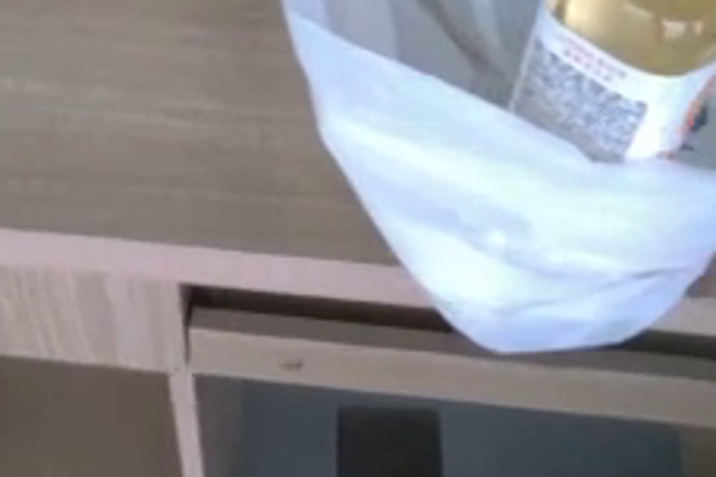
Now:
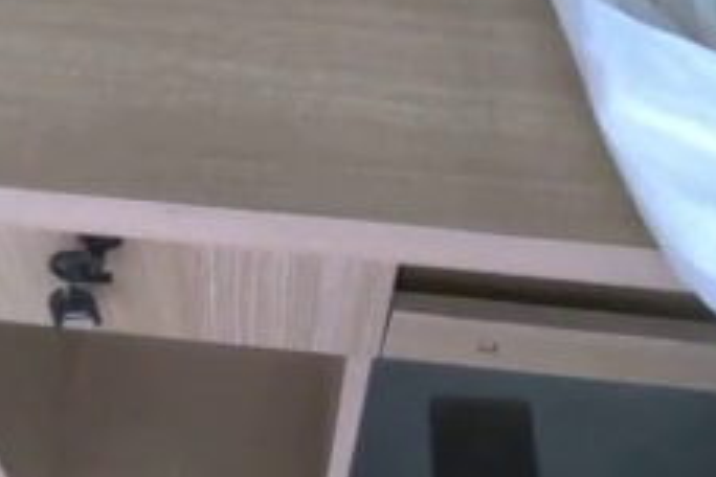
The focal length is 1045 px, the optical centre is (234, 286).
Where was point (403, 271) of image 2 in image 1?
[187, 289]
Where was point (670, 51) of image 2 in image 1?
[378, 72]
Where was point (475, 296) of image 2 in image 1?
[276, 312]
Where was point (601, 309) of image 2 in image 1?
[402, 324]
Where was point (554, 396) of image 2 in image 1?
[463, 407]
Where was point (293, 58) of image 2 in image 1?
[75, 74]
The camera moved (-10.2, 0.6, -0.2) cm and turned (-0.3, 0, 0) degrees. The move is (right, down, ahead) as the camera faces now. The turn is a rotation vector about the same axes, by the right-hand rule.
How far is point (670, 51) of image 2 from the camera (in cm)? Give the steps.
Match in image 1: (378, 72)
Lens distortion: small
With the camera's turn undone = (378, 72) rotated by (0.3, 0, 0) degrees = (378, 66)
Parallax in x = 378 − 670 = -292 px
Pixels from centre = 378 − 234 = 144 px
Depth = (focal length × move right − pixels from centre × move ahead) / parallax = (1045 × (-10.2) − 144 × (-0.2)) / (-292) = (-10659 − (-28.8)) / (-292) = -10630.2 / (-292) = 36.4 cm
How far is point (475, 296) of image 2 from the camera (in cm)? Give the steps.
Match in image 1: (276, 312)
Lens distortion: small
With the camera's turn undone = (276, 312) rotated by (0.3, 0, 0) degrees = (276, 307)
Parallax in x = 276 − 475 = -199 px
Pixels from centre = 276 − 234 = 42 px
Depth = (focal length × move right − pixels from centre × move ahead) / parallax = (1045 × (-10.2) − 42 × (-0.2)) / (-199) = (-10659 − (-8.4)) / (-199) = -10650.6 / (-199) = 53.5 cm
